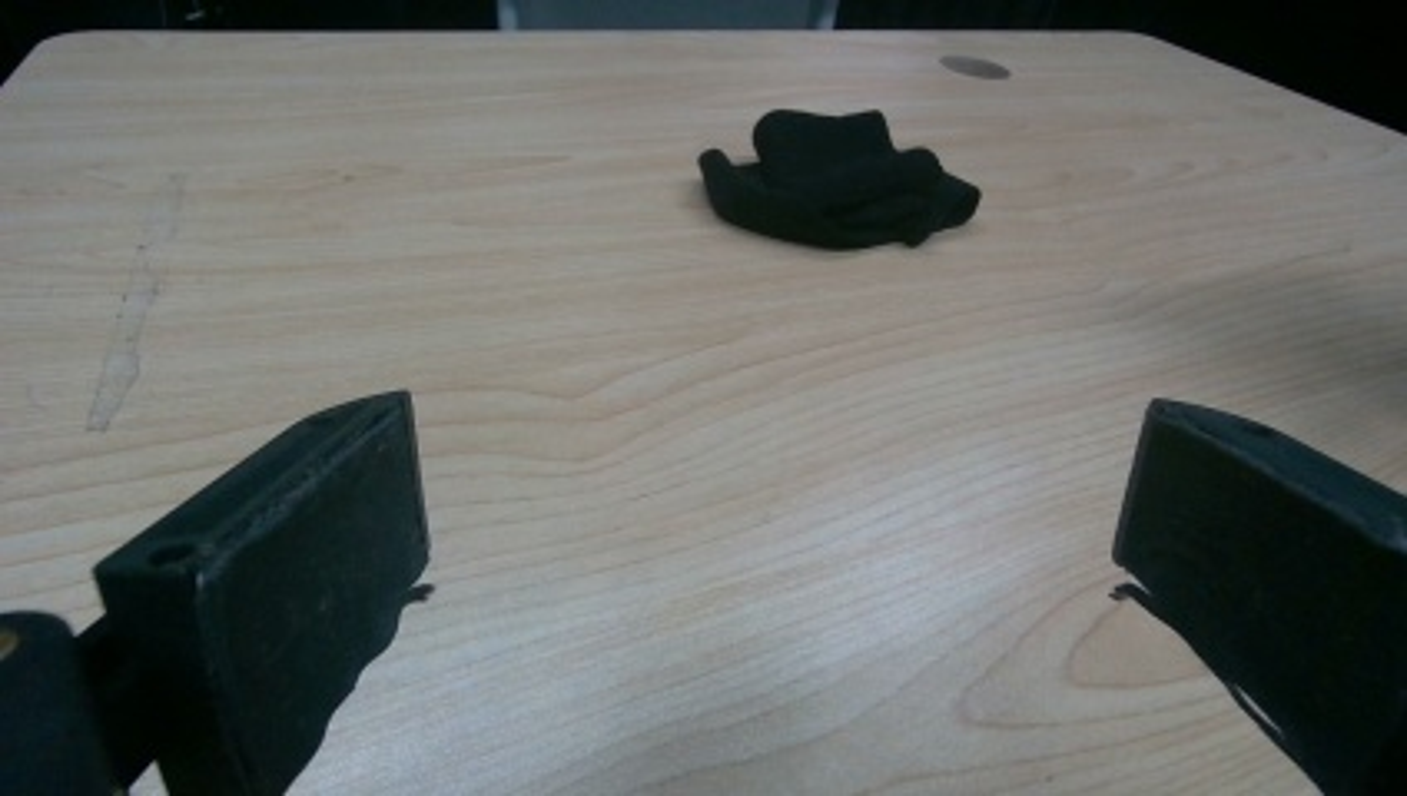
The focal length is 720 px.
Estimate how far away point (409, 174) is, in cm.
30.5
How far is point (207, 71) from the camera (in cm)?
37.0
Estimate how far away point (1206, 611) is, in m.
0.08
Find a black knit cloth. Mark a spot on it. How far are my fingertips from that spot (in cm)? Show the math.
Where the fingertips would meet: pixel (765, 446), depth ≈ 11.4 cm
Black knit cloth: pixel (834, 190), depth ≈ 28.9 cm
Forward = object depth - fingertip depth = 28.9 - 11.4 = 17.5 cm
Right of the fingertips ≈ 4.3 cm
Down from the fingertips ≈ -9.1 cm
Total distance = sqrt(forward^2 + right^2 + down^2) = sqrt(17.5^2 + 4.3^2 + (-9.1)^2) = 20.2 cm
